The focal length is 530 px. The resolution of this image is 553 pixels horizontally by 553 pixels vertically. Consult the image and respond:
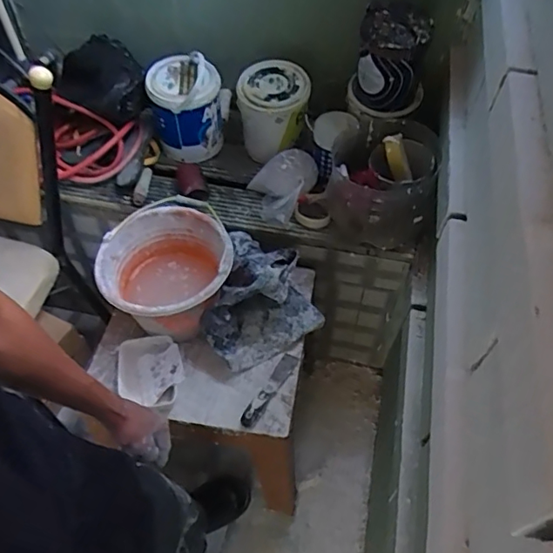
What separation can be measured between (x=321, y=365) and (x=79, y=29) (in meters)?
1.126

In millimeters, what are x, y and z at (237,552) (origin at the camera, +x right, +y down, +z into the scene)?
(-99, 694, 1305)

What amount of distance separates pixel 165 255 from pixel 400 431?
62.7cm

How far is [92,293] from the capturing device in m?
1.481

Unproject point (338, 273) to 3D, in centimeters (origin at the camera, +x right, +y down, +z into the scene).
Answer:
(15.0, -0.6, 128.6)

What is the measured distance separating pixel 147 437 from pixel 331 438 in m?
0.916

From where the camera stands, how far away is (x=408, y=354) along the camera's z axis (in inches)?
41.08

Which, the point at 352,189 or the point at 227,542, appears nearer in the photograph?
the point at 352,189

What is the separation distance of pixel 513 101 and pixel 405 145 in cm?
45.6

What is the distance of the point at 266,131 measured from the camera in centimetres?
128.8

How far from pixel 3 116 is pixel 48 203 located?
9.37 inches

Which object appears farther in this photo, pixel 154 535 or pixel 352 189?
pixel 352 189

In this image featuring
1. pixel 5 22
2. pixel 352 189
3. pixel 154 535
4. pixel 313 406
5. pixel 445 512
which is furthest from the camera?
pixel 313 406

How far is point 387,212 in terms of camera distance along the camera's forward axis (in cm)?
109.7

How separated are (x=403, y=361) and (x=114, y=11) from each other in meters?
1.104

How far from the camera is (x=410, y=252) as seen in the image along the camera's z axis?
1.217m

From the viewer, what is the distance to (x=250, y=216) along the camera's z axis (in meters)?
1.276

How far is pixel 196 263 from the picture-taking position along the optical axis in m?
1.208

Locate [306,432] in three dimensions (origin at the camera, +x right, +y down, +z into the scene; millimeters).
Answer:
(86, 456, 1529)

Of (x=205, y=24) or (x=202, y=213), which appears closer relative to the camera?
(x=202, y=213)

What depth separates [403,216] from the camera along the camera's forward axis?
1099mm

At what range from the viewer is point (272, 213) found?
123.6 centimetres

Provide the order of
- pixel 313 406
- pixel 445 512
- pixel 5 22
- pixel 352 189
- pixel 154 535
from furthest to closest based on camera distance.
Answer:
1. pixel 313 406
2. pixel 5 22
3. pixel 352 189
4. pixel 445 512
5. pixel 154 535
